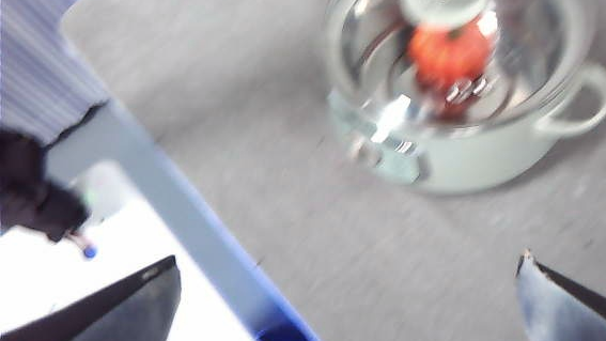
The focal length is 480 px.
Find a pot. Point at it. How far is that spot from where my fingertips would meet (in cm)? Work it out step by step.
Where the fingertips would meet: at (350, 267), depth: about 13.4 cm
Pot: at (481, 160), depth: about 42.5 cm
Ahead = object depth - fingertip depth = 42.5 - 13.4 = 29.1 cm
Right of the fingertips: about 11.6 cm
Down from the fingertips: about -3.8 cm
Distance = sqrt(ahead^2 + right^2 + down^2) = sqrt(29.1^2 + 11.6^2 + (-3.8)^2) = 31.6 cm
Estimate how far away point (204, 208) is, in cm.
55.9
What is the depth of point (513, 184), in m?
0.504
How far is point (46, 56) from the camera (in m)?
1.475
